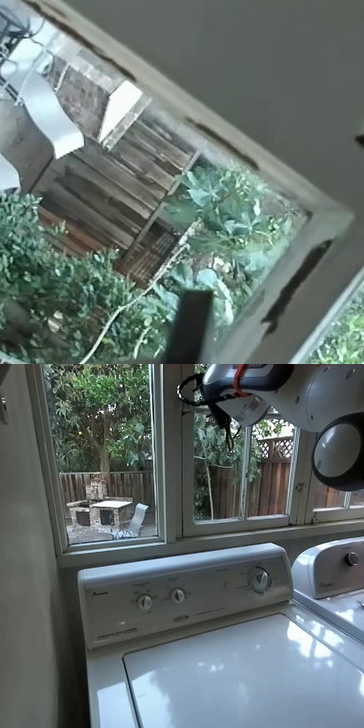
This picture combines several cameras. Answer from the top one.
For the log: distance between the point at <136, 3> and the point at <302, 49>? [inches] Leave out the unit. 1.7
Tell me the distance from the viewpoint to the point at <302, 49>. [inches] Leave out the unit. 6.8
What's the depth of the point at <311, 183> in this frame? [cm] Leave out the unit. 17.2
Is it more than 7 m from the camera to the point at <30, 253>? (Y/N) N.
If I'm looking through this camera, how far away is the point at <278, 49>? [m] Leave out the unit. 0.174
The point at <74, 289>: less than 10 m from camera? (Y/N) Y.
